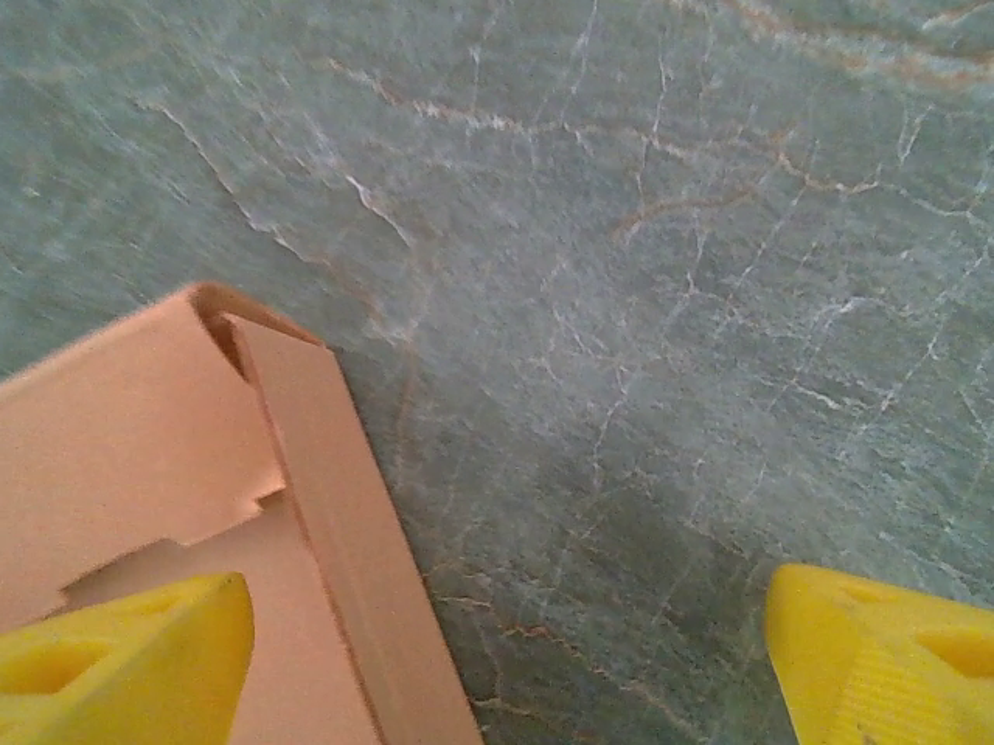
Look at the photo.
axial distance tip to the paper box seen at column 184, row 443 ... 1.9 cm
the paper box seen at column 184, row 443 above/below tool axis (wrist cam) ... up by 1.6 cm
the paper box seen at column 184, row 443 lateral displacement ... left by 5.5 cm
